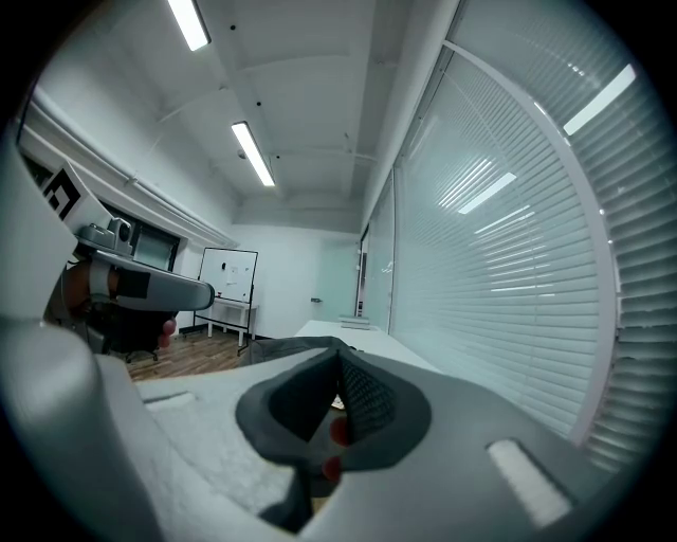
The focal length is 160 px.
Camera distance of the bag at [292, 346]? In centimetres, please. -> Roughly 43.1 centimetres.
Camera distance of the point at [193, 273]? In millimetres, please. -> About 2503 millimetres from the camera.
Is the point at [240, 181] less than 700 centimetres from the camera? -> yes
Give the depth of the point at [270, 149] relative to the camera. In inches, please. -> The depth is 91.7 inches.
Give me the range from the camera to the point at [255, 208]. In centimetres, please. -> Close to 358.1 centimetres.
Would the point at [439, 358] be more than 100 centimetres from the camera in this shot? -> no
